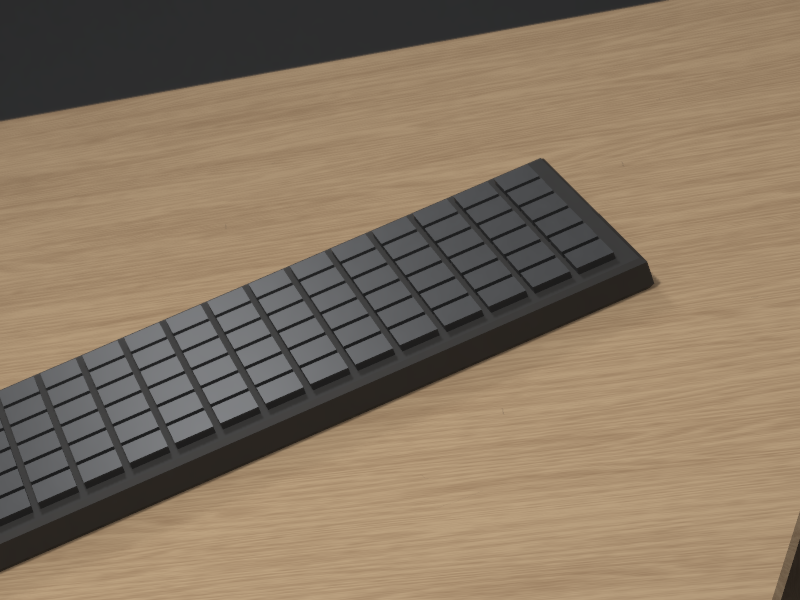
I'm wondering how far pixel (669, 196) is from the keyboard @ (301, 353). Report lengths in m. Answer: 0.17 m.
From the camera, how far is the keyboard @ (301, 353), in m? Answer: 1.13 m.
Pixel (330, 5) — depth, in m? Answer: 3.53 m.
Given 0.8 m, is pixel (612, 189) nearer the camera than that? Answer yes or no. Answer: No.
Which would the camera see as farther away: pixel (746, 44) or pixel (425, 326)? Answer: Pixel (746, 44).
